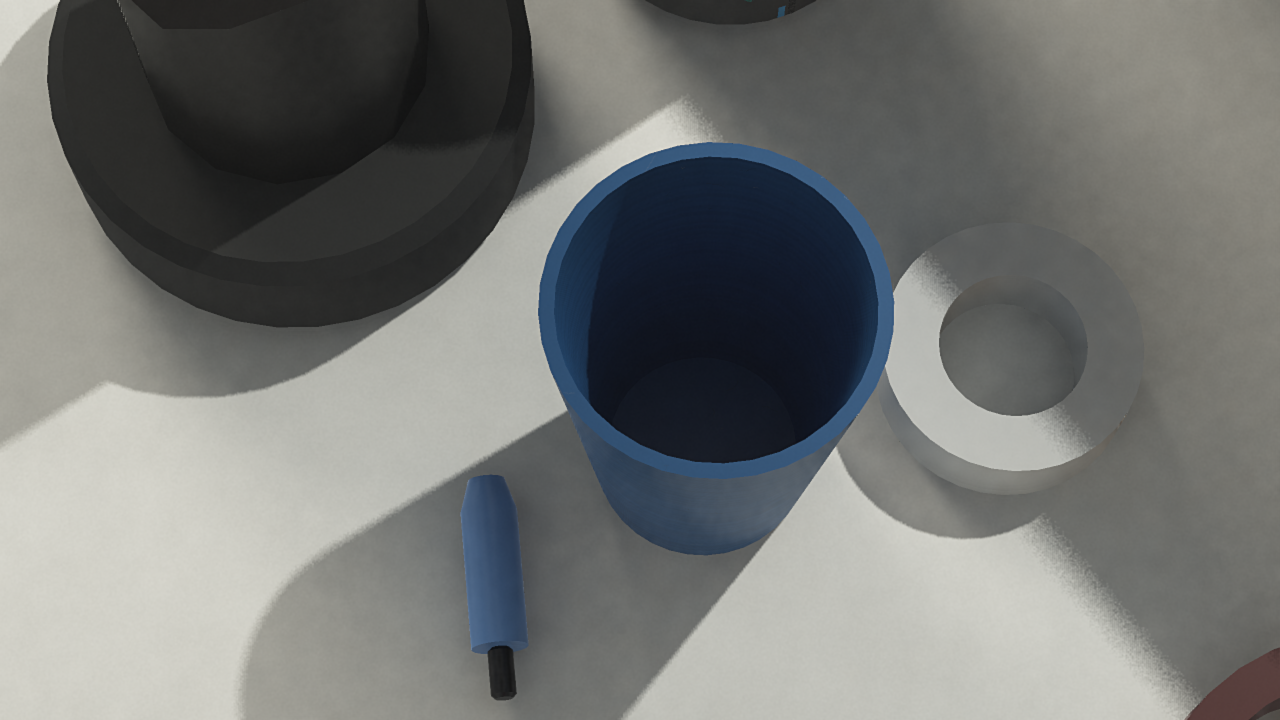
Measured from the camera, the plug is 61.2 centimetres away.
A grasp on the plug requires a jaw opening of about 1.2 centimetres.
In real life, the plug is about 4.8 centimetres long.
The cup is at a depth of 62.6 centimetres.
